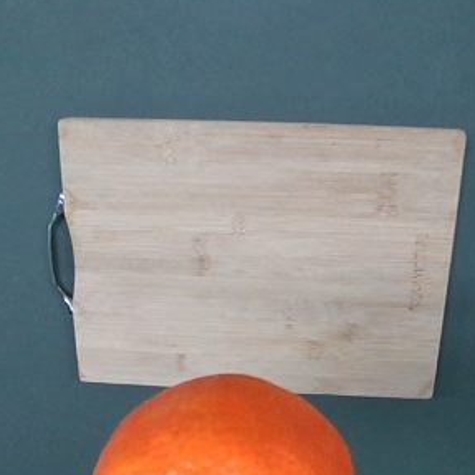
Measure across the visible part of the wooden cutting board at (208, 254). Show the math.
True size ≈ 32.3 cm
Endpoints: (74, 250), (449, 263)
Size in pixels = √((449 − 74)² + (263 − 250)²) = 375 px
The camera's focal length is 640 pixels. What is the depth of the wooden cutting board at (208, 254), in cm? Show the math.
Depth = focal length × true size / size in pixels = 640 × 32.3 / 375 = 55.1 cm
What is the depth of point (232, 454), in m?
0.136
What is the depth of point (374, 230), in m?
0.536
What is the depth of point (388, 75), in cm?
50.6
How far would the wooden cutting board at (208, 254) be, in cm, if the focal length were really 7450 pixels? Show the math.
Depth = focal length × true size / size in pixels = 7450 × 32.3 / 375 = 641.7 cm
